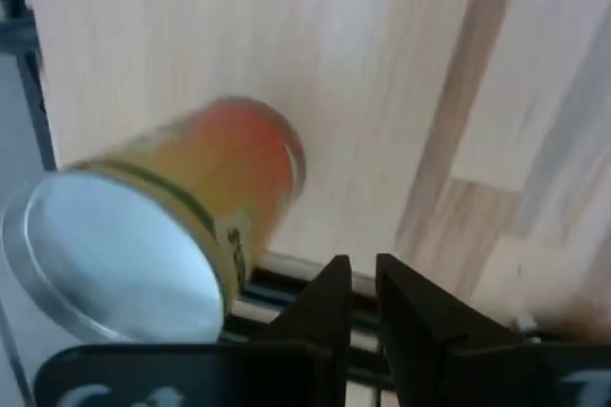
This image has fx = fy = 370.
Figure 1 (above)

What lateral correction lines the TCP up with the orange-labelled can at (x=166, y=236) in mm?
For the orange-labelled can at (x=166, y=236): 53 millimeters left.
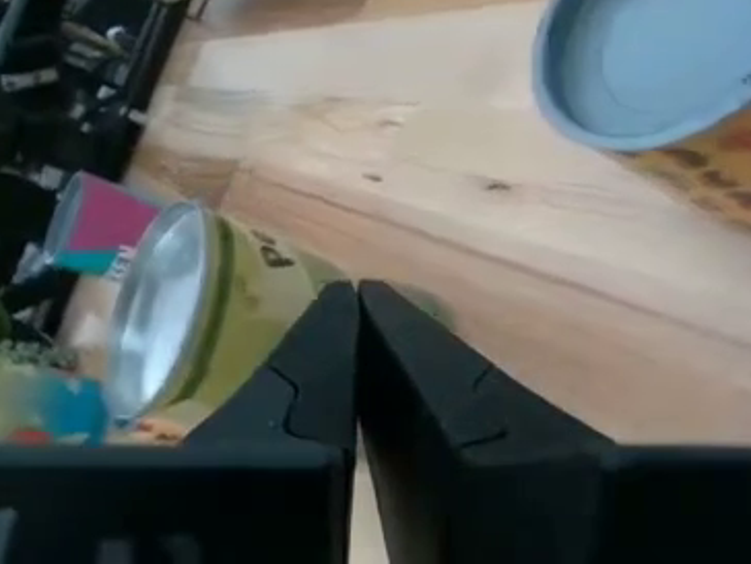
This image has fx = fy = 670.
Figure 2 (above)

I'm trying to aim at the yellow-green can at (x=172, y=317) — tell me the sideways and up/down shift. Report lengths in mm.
I'd say 46 millimeters left and 44 millimeters down.
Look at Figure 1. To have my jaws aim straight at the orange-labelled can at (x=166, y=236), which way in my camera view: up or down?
Up, toward the orange-labelled can at (x=166, y=236).
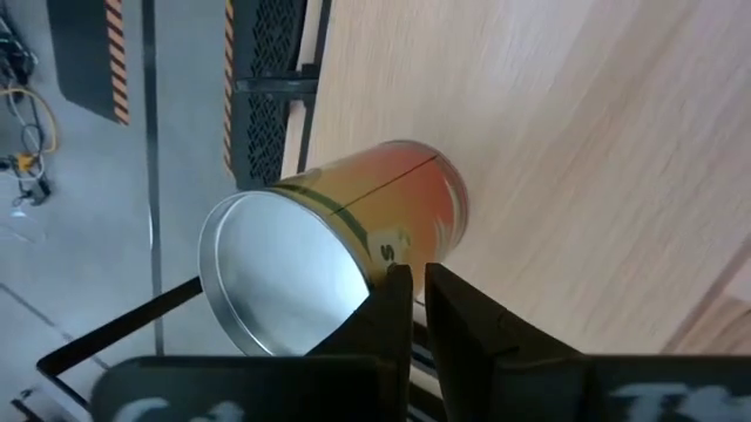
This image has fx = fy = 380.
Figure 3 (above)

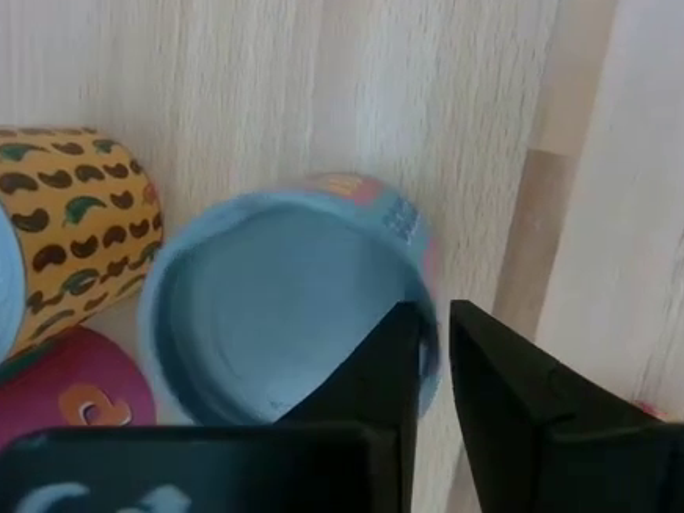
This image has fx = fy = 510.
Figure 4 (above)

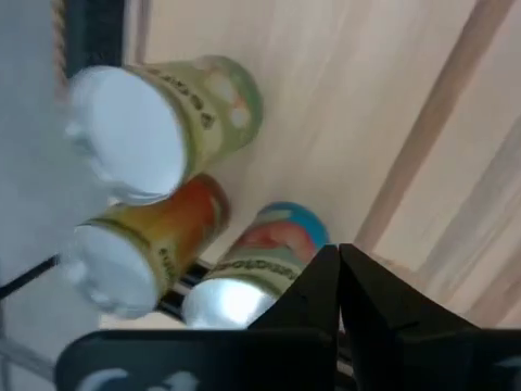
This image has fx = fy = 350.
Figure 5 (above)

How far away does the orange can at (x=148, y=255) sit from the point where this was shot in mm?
About 200 millimeters from the camera.
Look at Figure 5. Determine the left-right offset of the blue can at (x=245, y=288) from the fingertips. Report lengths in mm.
41 millimeters left, roughly.
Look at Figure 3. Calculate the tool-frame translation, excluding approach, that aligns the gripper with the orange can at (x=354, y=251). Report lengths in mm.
Slide 17 millimeters left and 11 millimeters up.
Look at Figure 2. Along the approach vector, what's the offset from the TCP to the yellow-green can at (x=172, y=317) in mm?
About 69 millimeters.
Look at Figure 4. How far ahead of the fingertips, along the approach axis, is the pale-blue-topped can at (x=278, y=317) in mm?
Approx. 10 millimeters.
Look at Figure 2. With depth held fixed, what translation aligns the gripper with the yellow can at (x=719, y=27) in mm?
Slide 70 millimeters right and 41 millimeters up.
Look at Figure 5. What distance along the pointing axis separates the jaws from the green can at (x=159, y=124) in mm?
It's 64 millimeters.
